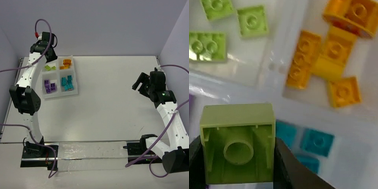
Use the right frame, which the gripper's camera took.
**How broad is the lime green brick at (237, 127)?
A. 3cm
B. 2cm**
A.

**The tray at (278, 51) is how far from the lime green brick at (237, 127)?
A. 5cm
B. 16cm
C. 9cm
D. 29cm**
B.

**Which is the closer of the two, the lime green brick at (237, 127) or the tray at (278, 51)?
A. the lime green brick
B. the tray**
A.

